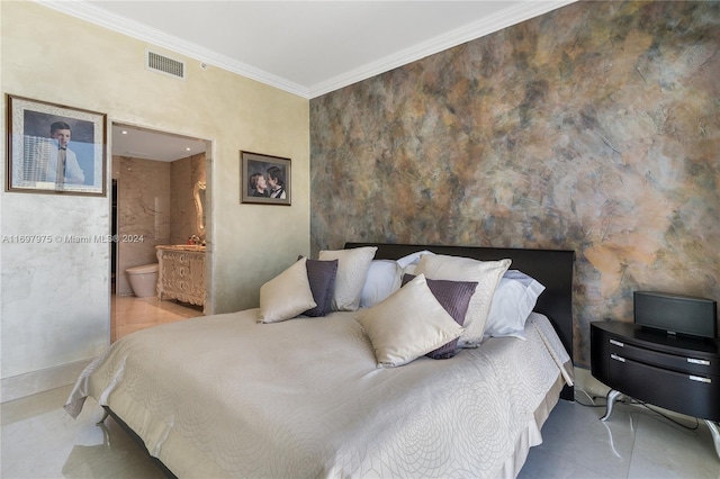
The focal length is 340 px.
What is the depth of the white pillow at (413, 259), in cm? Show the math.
Edge pixels: (398, 265), (431, 251)
True size ≈ 30.7 cm
Size in pixels = √((431 - 398)² + (265 - 251)²) = 36 px
Distance from the camera = focal length · true size / size in pixels = 340 · 30.7 / 36 = 289.9 cm
